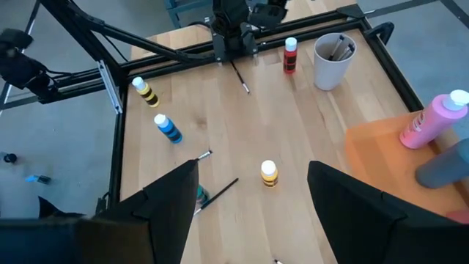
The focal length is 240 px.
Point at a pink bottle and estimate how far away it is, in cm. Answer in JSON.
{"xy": [447, 109], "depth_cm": 39.2}
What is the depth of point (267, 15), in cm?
41.5
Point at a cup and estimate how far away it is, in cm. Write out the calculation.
Position in the image: (330, 69)
Endpoints: (314, 52), (346, 68)
Span in the image = sqrt((346 - 314)**2 + (68 - 52)**2) = 36 px
True span ~ 8.0 cm
Depth = focal length * true span / span in the image = 240 * 8.0 / 36 = 53.3 cm
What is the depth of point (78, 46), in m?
2.241
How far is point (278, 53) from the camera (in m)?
0.695
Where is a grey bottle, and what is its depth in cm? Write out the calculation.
Position in the image: (445, 169)
Endpoints: (439, 154), (456, 181)
Span in the image = sqrt((456 - 439)**2 + (181 - 154)**2) = 32 px
True span ~ 5.2 cm
Depth = focal length * true span / span in the image = 240 * 5.2 / 32 = 39.0 cm
